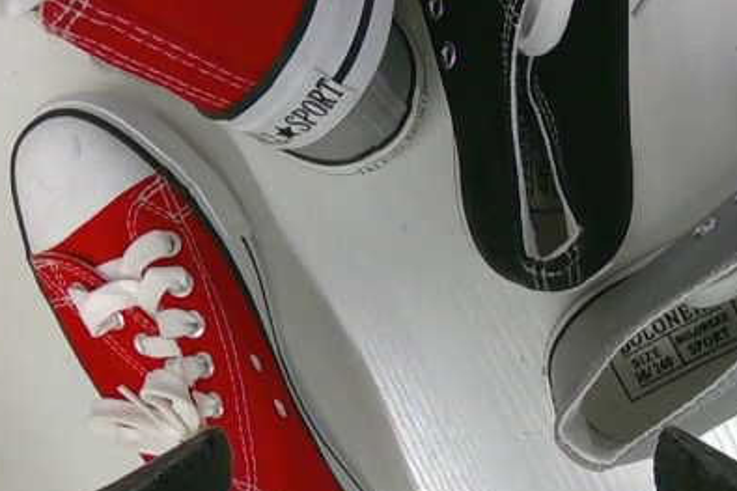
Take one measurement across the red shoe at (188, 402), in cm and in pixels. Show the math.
Real size: about 7.7 cm
Endpoints: (117, 436), (282, 359)
Apparent size = sqrt((282 - 117)^2 + (436 - 359)^2) = 182 px
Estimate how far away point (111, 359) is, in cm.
29.8
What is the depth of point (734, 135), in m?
0.275
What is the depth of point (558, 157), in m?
0.232
